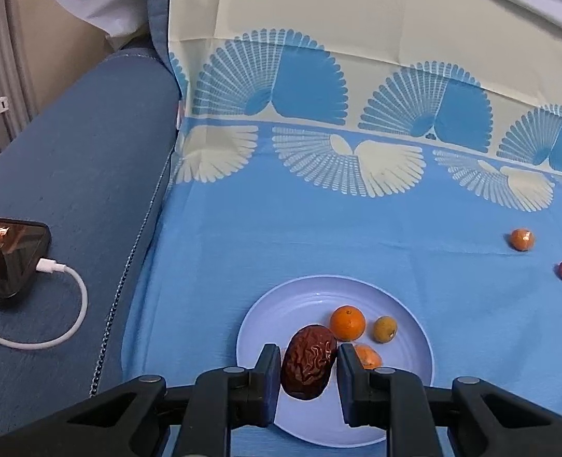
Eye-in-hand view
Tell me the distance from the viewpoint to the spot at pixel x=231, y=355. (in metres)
0.376
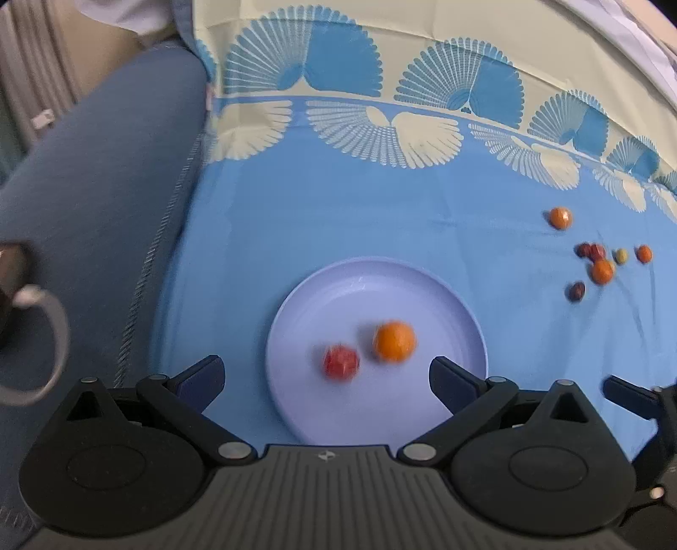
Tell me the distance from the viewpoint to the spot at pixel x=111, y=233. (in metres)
0.221
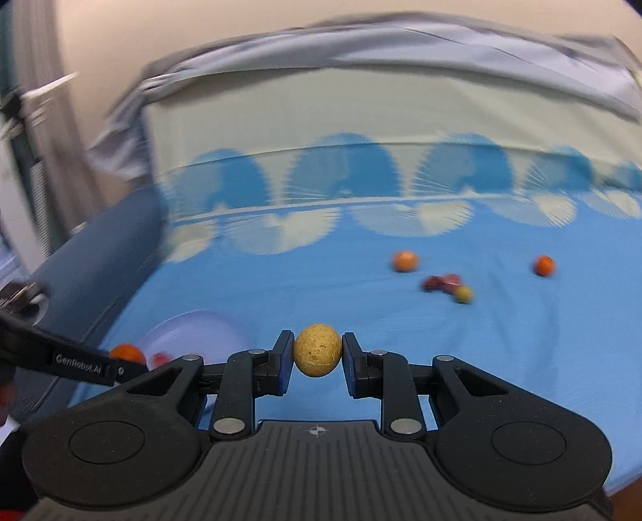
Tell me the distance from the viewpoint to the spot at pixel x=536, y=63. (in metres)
0.462
